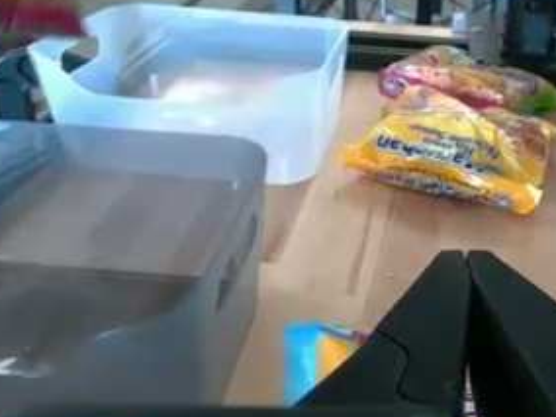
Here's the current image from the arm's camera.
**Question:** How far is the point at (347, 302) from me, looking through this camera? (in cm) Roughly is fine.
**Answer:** 33 cm

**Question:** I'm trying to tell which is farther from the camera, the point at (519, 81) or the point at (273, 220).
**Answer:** the point at (519, 81)

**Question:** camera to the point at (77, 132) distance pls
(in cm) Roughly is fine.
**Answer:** 34 cm

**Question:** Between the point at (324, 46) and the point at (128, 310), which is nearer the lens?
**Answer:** the point at (128, 310)

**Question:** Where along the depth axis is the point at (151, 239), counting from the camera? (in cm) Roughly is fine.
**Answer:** 39 cm

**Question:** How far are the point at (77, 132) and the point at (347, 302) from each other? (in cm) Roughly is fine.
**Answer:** 16 cm

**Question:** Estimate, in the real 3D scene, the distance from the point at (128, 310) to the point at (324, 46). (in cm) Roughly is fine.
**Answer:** 31 cm

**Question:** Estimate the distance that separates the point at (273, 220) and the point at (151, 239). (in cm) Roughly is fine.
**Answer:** 7 cm

